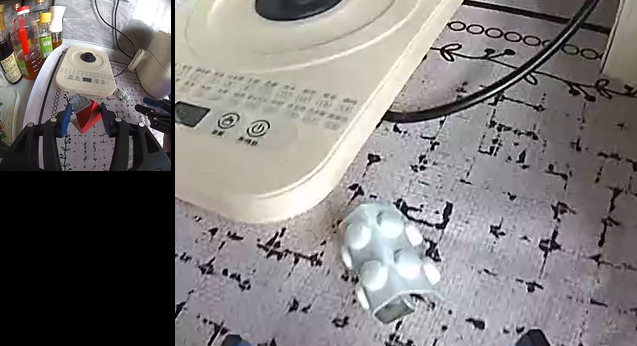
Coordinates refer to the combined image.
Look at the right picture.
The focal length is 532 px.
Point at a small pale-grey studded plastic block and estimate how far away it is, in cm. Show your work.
Position in the image: (390, 260)
Edges: (360, 204), (412, 310)
Span in the image = √((412 − 360)² + (310 − 204)²) = 118 px
True span ≈ 4.5 cm
Depth = focal length × true span ÷ span in the image = 532 × 4.5 ÷ 118 = 20.3 cm
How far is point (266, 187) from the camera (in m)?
0.208
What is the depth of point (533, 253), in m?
0.209
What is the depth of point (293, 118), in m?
0.231
